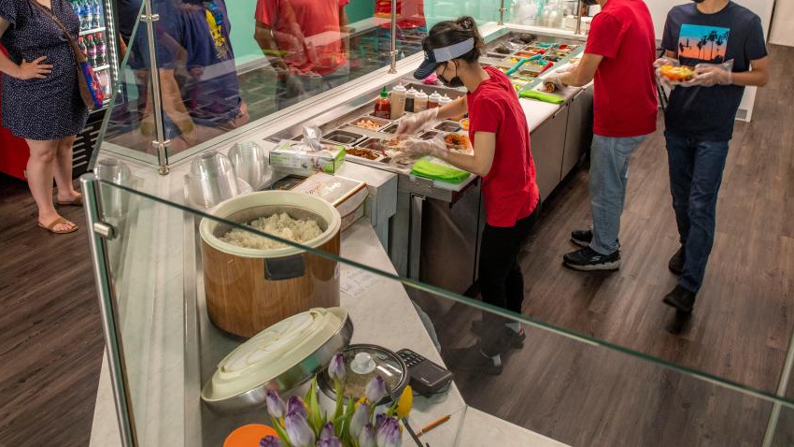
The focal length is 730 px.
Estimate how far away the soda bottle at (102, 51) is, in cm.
548.2
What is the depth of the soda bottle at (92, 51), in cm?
543.6
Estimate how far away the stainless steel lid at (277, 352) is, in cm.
145.9
